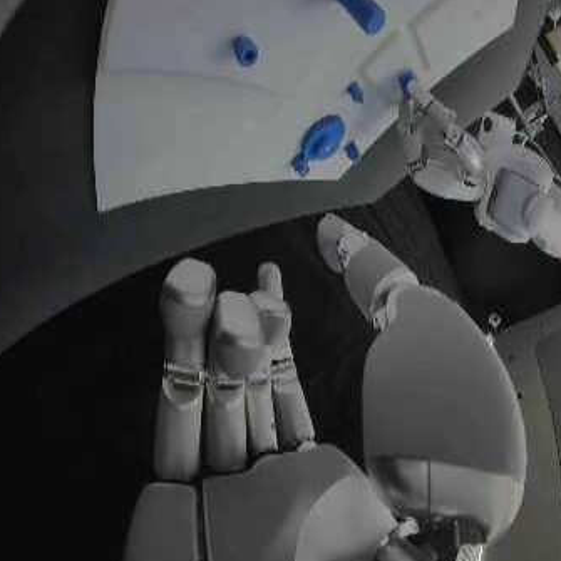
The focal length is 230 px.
Which of pixel x=297, y=84 and pixel x=367, y=129 is the camera farther from?
[A] pixel x=367, y=129
[B] pixel x=297, y=84
[A] pixel x=367, y=129
How do pixel x=349, y=151 and pixel x=283, y=131 compare, which is closer to the camera?
[A] pixel x=349, y=151
[B] pixel x=283, y=131
[B] pixel x=283, y=131
Does pixel x=188, y=190 or pixel x=364, y=143 sit farther from the camera?
[A] pixel x=188, y=190
[B] pixel x=364, y=143
[B] pixel x=364, y=143
If I'm looking through this camera, how far away is pixel x=247, y=216?
[A] 369 millimeters
[B] 584 millimeters
[A] 369 millimeters
So how far is pixel x=247, y=216 from pixel x=188, y=190?
[A] 526 millimeters
[B] 277 millimeters
[C] 146 millimeters
[C] 146 millimeters
Pixel x=297, y=84 to pixel x=367, y=129, how far?
[A] 185 millimeters
[B] 78 millimeters
[C] 286 millimeters
[D] 120 millimeters
[A] 185 millimeters
